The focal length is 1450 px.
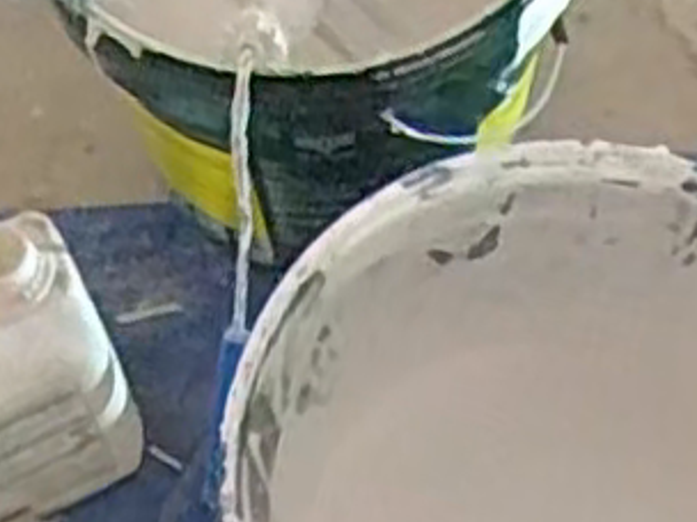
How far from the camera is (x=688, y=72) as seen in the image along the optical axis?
1036 millimetres

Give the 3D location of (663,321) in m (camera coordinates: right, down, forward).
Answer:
(0.165, 0.031, 0.776)

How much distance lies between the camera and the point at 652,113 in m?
1.031

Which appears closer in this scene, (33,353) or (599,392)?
(33,353)

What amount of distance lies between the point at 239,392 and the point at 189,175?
0.799ft

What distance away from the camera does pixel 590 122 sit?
1024mm

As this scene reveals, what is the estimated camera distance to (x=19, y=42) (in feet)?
3.418

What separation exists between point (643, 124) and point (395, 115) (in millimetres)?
360

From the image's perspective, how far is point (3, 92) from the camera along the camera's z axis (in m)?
1.028

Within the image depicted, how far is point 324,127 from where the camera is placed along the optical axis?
0.733m

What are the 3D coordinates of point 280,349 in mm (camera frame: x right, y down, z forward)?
(-31, 40, 673)

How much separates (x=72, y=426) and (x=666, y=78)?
492 millimetres

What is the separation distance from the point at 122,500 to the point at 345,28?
0.322m

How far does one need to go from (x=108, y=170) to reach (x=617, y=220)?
1.424 ft

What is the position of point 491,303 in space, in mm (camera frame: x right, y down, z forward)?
(78, 23, 798)

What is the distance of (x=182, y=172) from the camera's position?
2.788ft

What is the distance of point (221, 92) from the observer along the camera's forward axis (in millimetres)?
709

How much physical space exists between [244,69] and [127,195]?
1.165 ft

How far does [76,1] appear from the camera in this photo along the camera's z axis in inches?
27.00
